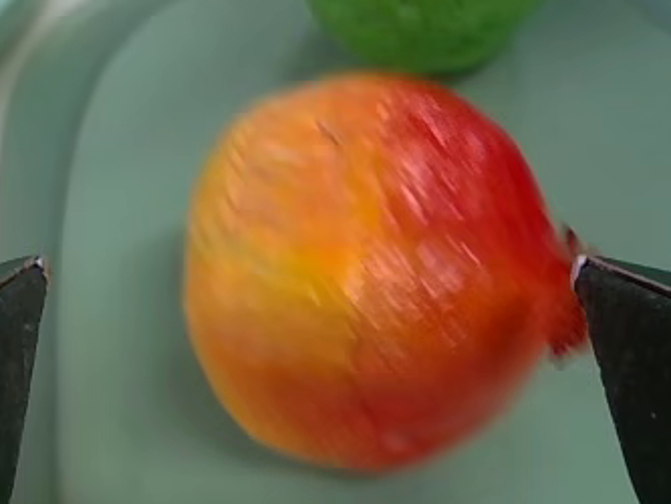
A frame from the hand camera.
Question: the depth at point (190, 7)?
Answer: 24.0 centimeters

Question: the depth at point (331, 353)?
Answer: 12.0 centimeters

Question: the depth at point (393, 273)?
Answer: 11.5 centimeters

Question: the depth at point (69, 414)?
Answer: 16.4 centimeters

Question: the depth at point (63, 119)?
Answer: 21.5 centimeters

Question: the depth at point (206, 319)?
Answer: 12.8 centimeters

